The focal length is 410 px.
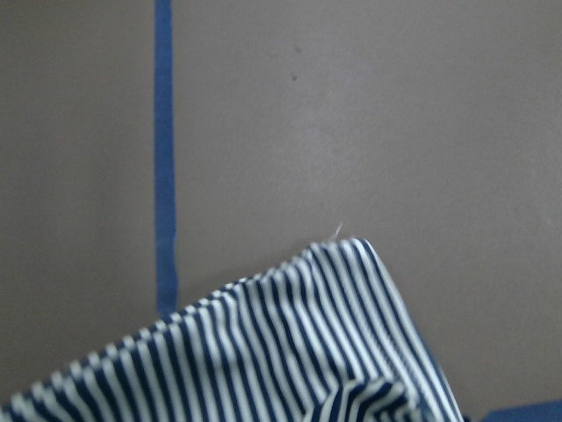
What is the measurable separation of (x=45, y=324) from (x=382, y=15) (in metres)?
0.260

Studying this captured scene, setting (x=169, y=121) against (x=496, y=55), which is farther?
(x=496, y=55)

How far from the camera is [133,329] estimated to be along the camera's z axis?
176mm

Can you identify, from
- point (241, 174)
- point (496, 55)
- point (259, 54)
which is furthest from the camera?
point (496, 55)

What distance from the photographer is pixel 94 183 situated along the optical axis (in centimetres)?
19.8

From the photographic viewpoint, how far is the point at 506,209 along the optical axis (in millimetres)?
224

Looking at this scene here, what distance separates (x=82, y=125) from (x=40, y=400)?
0.423 feet

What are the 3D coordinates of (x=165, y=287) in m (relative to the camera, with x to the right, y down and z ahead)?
(-0.053, 0.035, 0.184)

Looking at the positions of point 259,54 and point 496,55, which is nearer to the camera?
point 259,54

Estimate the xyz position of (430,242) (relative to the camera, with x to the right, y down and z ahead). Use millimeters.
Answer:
(77, 17, 210)

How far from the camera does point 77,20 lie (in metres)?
0.233

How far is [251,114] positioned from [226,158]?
31 mm

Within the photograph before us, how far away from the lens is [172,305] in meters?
0.182

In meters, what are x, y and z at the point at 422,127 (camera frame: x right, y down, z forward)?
(0.082, -0.048, 0.237)

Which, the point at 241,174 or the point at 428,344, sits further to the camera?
the point at 241,174

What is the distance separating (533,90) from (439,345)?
0.178 metres

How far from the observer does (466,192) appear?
8.83 inches

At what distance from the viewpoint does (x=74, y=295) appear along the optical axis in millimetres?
178

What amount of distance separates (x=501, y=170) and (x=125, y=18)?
0.236 m

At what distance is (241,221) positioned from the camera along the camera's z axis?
0.201 metres

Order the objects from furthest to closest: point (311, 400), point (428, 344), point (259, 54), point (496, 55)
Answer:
point (496, 55), point (259, 54), point (428, 344), point (311, 400)

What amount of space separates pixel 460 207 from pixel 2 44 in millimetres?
265

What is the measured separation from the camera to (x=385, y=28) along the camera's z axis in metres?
0.262
